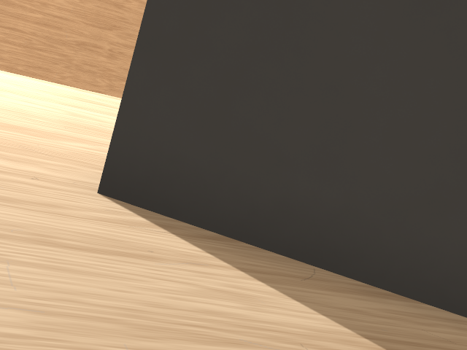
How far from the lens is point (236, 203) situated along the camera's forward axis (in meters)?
0.432

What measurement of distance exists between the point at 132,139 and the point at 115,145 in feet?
0.033

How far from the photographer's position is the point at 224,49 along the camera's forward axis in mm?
423

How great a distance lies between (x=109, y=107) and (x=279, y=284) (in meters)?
0.422

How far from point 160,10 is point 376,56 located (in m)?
0.113

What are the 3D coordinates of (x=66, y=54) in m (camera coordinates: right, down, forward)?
(-0.637, -0.462, 3.156)

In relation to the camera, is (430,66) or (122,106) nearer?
(430,66)

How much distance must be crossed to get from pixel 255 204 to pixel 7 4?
281.2 cm

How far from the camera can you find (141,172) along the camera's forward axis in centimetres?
44.1

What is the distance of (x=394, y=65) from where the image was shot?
0.406 metres

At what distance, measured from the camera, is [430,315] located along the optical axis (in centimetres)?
39.9

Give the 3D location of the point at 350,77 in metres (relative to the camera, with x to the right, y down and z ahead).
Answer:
(0.058, -0.048, 0.411)

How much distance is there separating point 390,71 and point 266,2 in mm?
71

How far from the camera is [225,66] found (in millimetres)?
424

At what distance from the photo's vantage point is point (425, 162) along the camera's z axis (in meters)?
0.408

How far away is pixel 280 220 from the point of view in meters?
0.428

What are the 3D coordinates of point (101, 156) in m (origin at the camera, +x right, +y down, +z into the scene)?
(-0.087, -0.012, 0.543)

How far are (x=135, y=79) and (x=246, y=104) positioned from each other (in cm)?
6.1

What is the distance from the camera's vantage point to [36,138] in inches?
21.24
